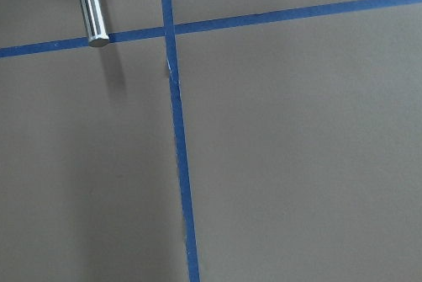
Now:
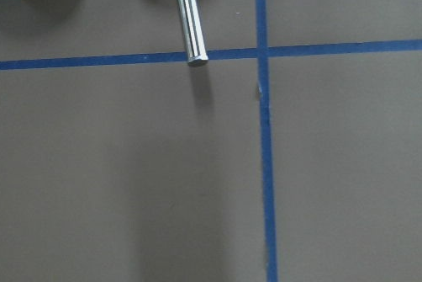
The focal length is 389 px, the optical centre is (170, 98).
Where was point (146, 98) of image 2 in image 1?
[59, 84]
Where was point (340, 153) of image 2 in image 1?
[248, 122]
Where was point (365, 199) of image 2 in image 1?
[274, 164]
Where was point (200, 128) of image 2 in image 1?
[114, 110]
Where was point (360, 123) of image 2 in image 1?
[265, 91]
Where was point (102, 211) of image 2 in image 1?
[21, 203]
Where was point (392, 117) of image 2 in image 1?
[294, 82]
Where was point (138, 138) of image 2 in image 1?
[53, 125]
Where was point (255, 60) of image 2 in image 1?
[163, 38]
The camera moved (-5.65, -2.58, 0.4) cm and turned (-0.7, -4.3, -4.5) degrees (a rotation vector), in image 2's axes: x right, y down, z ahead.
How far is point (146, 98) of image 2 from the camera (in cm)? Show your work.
Match in image 1: (59, 84)
Lens distortion: small
Corrected for the turn = (59, 84) rotated by (0.7, 4.3, 4.5) degrees = (91, 72)
Shift in x = 91 - 146 = -55 px
Pixels from centre = 91 - 170 = -79 px
Depth = (focal length × move right - pixels from centre × move ahead) / shift = (389 × (-5.65) - (-79) × 0.4) / (-55) = (-2197.85 - (-31.6)) / (-55) = -2166.25 / (-55) = 39.4 cm
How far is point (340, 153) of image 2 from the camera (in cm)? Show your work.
Match in image 1: (248, 122)
Lens distortion: small
Corrected for the turn = (248, 122) rotated by (0.7, 4.3, 4.5) degrees = (277, 125)
Shift in x = 277 - 340 = -63 px
Pixels from centre = 277 - 170 = 107 px
Depth = (focal length × move right - pixels from centre × move ahead) / shift = (389 × (-5.65) - 107 × 0.4) / (-63) = (-2197.85 - 42.8) / (-63) = -2240.65 / (-63) = 35.6 cm
